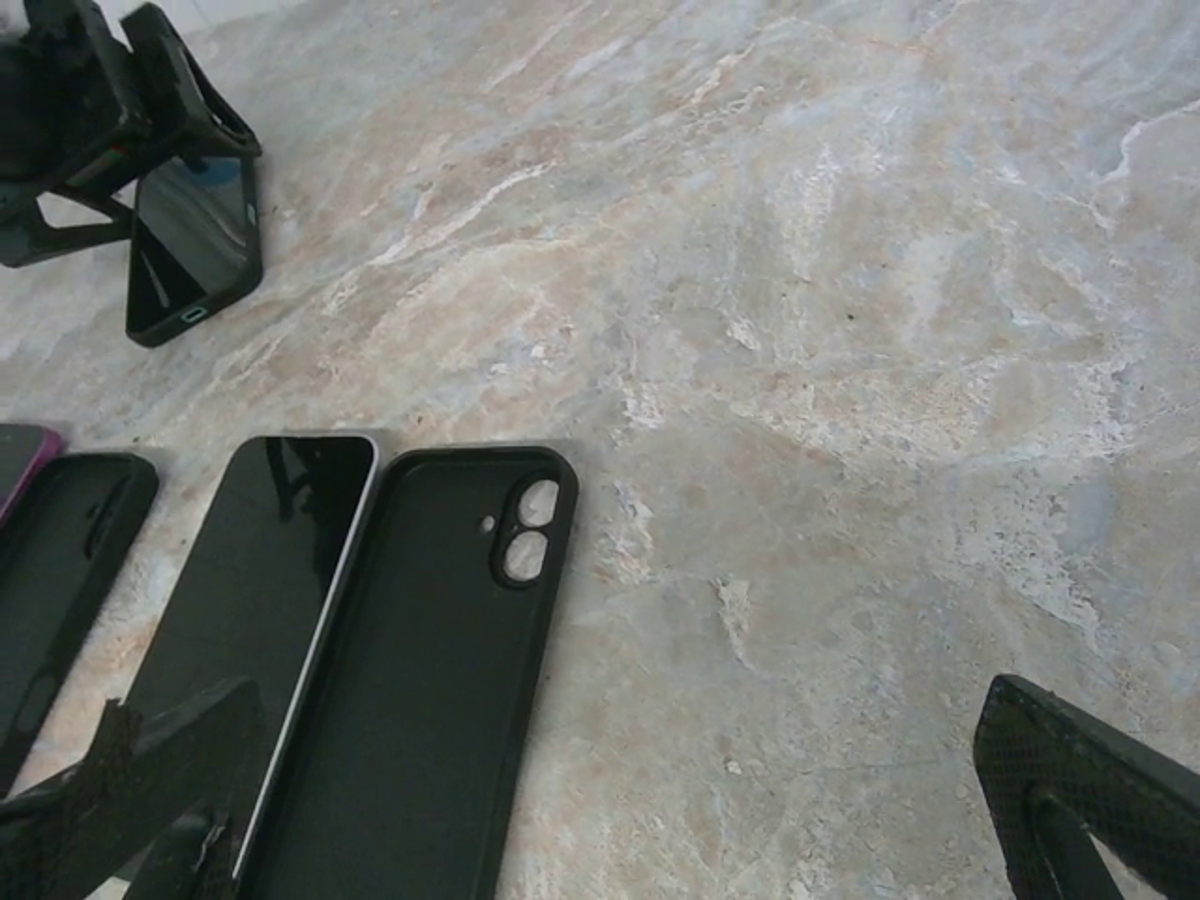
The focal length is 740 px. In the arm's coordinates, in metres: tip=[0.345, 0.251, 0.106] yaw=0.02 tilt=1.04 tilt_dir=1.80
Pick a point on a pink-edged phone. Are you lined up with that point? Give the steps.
Pink-edged phone: pixel (27, 445)
Going straight down, the gripper lands at: (759, 799)
Error right in the image ≈ -0.310 m
Error up in the image ≈ 0.150 m
Image right, in the arm's axes = (cos(yaw), sin(yaw)) = (cos(0.02), sin(0.02)) = (1.000, 0.020)
Image up, in the arm's axes = (-sin(yaw), cos(yaw)) = (-0.020, 1.000)
Move = error right · image right + error up · image up = -0.310 · (1.000, 0.020) + 0.150 · (-0.020, 1.000) = (-0.313, 0.144) m
Target = tip + move = (0.345, 0.251) + (-0.313, 0.144) = (0.032, 0.395) m
Length of the move = √((-0.313)² + 0.144²) = 0.345 m
Lined up (within 0.02 m)? 0.345 ≥ 0.02, so no
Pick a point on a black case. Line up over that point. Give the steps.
Black case: pixel (389, 797)
Going straight down, the gripper lands at: (759, 799)
Error right in the image ≈ -0.099 m
Error up in the image ≈ 0.002 m
Image right, in the arm's axes = (cos(yaw), sin(yaw)) = (cos(0.02), sin(0.02)) = (1.000, 0.020)
Image up, in the arm's axes = (-sin(yaw), cos(yaw)) = (-0.020, 1.000)
Move = error right · image right + error up · image up = -0.099 · (1.000, 0.020) + 0.002 · (-0.020, 1.000) = (-0.099, 0.000) m
Target = tip + move = (0.345, 0.251) + (-0.099, 0.000) = (0.246, 0.251) m
Length of the move = √((-0.099)² + 0.000²) = 0.099 m
Lined up before the move (within 0.02 m)? 0.099 ≥ 0.02, so no
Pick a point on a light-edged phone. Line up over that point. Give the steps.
Light-edged phone: pixel (259, 580)
Going straight down, the gripper lands at: (759, 799)
Error right in the image ≈ -0.158 m
Error up in the image ≈ 0.070 m
Image right, in the arm's axes = (cos(yaw), sin(yaw)) = (cos(0.02), sin(0.02)) = (1.000, 0.020)
Image up, in the arm's axes = (-sin(yaw), cos(yaw)) = (-0.020, 1.000)
Move = error right · image right + error up · image up = -0.158 · (1.000, 0.020) + 0.070 · (-0.020, 1.000) = (-0.159, 0.067) m
Target = tip + move = (0.345, 0.251) + (-0.159, 0.067) = (0.186, 0.318) m
Length of the move = √((-0.159)² + 0.067²) = 0.173 m
Lined up before the move (within 0.02 m)? 0.173 ≥ 0.02, so no
